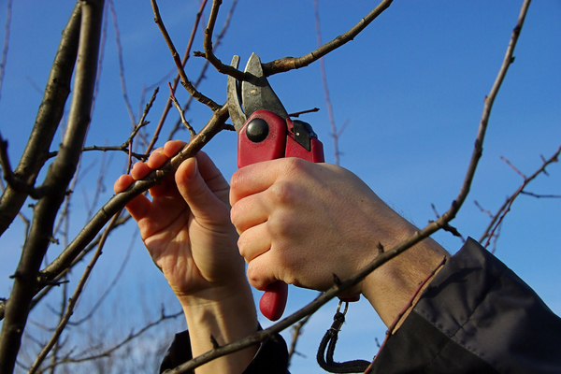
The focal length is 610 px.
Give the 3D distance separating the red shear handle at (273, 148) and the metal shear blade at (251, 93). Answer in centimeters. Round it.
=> Straight line: 5 cm.
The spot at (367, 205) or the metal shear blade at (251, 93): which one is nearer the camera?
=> The spot at (367, 205).
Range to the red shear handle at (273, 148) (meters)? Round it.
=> Roughly 0.44 m.
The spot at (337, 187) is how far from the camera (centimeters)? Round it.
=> Roughly 39 cm from the viewpoint.
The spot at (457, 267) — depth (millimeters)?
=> 357 mm, roughly.
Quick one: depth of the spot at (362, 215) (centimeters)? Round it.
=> It's roughly 38 cm from the lens.
